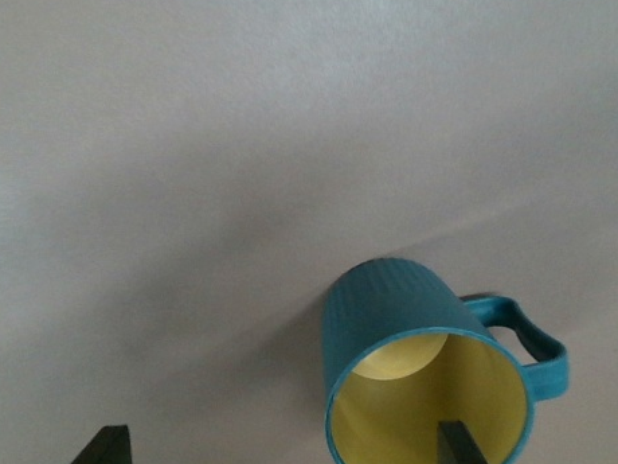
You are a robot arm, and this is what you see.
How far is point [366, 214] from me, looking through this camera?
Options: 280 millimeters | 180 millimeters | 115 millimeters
280 millimeters
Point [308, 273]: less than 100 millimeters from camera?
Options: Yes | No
No
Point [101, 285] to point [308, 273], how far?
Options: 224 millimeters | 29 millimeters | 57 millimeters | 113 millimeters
113 millimeters
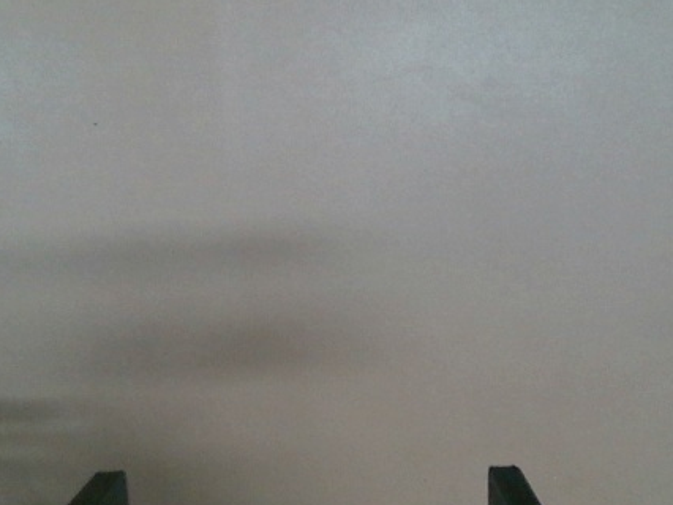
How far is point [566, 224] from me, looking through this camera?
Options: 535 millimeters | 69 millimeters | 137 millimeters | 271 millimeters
535 millimeters
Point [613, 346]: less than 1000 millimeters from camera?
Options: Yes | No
Yes
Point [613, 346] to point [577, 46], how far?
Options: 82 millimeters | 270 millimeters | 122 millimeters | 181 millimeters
270 millimeters
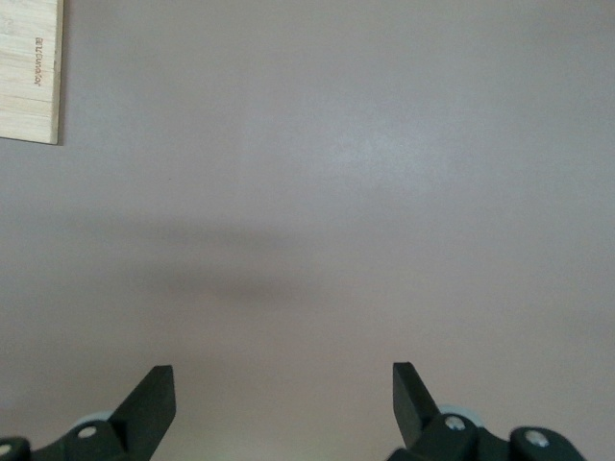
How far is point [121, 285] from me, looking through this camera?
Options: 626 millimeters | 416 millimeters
626 millimeters
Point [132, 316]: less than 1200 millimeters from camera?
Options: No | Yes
Yes
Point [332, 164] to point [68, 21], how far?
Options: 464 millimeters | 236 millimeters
464 millimeters
